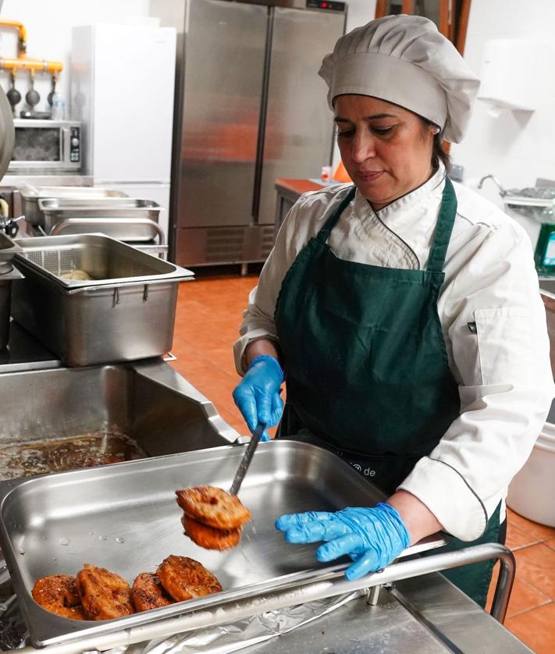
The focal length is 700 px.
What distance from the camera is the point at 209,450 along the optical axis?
4.21 feet

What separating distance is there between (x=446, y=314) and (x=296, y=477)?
1.39 ft

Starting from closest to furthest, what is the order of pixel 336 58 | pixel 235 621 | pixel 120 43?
pixel 235 621
pixel 336 58
pixel 120 43

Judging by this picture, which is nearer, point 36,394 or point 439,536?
point 439,536

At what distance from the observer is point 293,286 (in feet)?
5.26

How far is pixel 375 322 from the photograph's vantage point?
4.64ft

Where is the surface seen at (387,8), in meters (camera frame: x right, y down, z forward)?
(0.91, -2.64, 5.85)

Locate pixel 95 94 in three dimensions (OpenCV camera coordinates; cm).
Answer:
(-136, -173, 526)

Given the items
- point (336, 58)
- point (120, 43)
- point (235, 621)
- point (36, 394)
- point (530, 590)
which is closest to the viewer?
point (235, 621)

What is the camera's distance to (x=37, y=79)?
5.69m

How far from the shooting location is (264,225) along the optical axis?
636cm

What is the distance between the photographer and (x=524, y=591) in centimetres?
260

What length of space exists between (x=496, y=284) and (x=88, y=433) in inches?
45.3

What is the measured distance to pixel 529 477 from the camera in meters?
3.02

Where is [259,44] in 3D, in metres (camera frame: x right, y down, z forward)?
(-0.15, -2.33, 5.80)

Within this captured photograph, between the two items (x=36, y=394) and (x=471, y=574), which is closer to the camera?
(x=471, y=574)

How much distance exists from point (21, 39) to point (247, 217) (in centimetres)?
228

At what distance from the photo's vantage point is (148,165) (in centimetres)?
562

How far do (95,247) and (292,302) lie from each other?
88cm

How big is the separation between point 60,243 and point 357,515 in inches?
58.0

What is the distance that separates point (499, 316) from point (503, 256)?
13 centimetres

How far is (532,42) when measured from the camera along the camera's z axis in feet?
13.8

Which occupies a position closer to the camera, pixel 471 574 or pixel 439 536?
pixel 439 536
